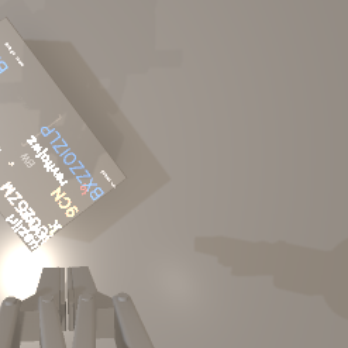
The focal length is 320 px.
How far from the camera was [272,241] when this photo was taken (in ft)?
1.229

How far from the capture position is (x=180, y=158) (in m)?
0.326

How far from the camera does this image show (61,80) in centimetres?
27.2

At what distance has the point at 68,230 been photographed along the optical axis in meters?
0.291
